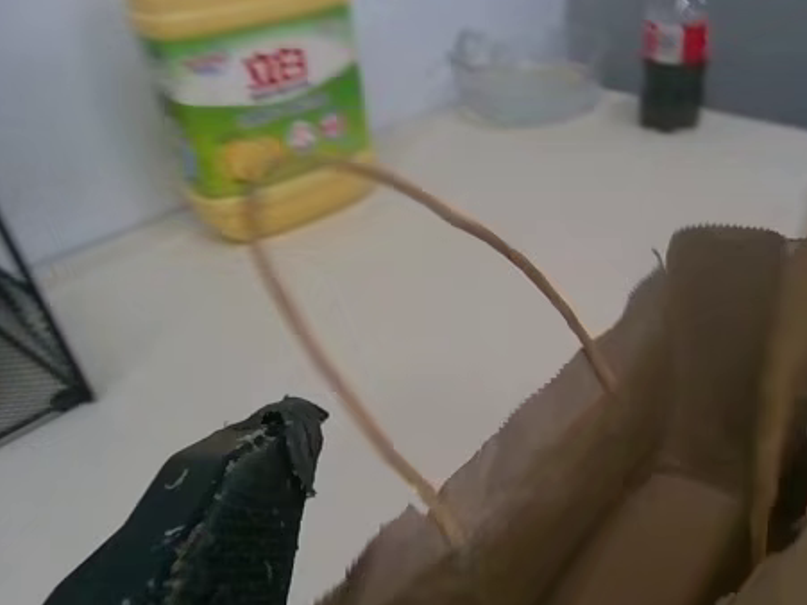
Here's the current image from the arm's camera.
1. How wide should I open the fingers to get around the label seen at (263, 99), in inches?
5.4in
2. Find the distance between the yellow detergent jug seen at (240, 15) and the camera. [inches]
17.4in
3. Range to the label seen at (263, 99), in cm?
47.4cm
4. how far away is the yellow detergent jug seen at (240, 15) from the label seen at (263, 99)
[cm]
5.3cm
